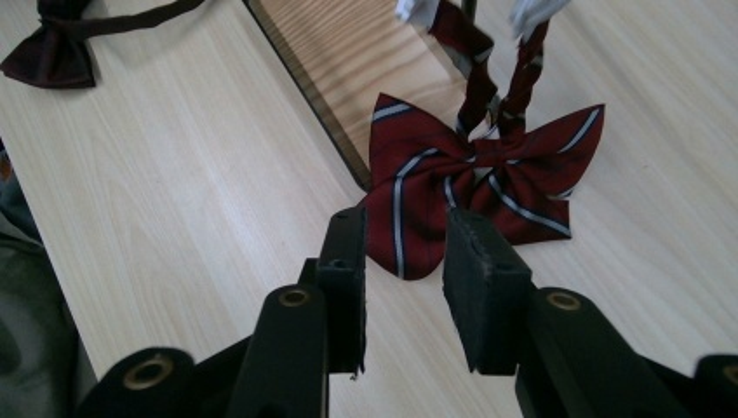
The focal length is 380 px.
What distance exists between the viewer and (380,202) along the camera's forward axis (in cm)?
22.0

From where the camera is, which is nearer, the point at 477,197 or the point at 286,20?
the point at 477,197

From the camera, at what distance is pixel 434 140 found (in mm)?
206

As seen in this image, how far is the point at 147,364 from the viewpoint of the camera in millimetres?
57

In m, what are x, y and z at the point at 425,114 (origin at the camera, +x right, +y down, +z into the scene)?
(0.030, -0.049, 0.197)

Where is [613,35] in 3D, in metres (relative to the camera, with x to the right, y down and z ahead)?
(0.163, -0.115, 0.249)

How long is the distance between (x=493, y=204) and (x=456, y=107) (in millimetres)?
70

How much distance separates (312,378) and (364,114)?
0.734 feet

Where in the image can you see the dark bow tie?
(53, 53)

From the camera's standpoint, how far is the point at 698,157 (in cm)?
23.3

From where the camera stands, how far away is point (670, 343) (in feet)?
0.730

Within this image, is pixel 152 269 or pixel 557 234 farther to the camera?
pixel 152 269

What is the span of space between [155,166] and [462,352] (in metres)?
0.252

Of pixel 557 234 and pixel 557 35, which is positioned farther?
pixel 557 35

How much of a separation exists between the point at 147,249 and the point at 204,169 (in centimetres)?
7.1

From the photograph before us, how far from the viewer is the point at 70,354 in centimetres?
32.8

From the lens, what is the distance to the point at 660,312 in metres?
0.225

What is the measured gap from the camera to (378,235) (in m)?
0.226
